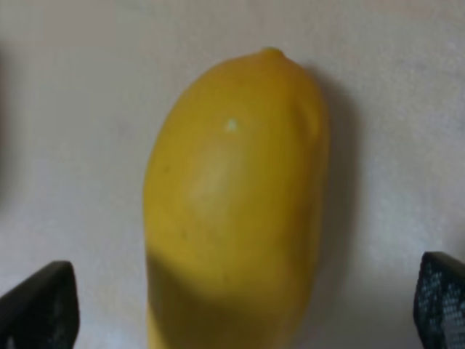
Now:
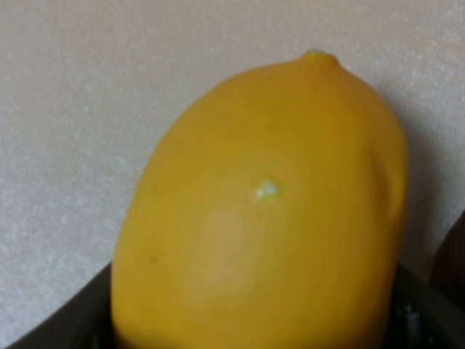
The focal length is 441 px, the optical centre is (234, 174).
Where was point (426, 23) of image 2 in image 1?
out of view
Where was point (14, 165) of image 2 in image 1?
out of view
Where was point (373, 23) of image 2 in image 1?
out of view
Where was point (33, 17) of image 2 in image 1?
out of view
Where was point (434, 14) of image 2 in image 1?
out of view
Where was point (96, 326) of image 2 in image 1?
on the gripper
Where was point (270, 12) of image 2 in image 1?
out of view
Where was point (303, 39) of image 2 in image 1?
out of view
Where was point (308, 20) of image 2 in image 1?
out of view
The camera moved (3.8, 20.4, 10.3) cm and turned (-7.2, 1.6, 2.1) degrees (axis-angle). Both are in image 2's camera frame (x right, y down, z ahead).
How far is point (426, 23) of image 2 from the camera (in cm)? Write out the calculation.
Match in image 1: out of view, so can't triangulate
Estimated depth ≈ 12.2 cm
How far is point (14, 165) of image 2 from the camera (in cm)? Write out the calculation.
Match in image 1: out of view, so can't triangulate
Estimated depth ≈ 15.6 cm
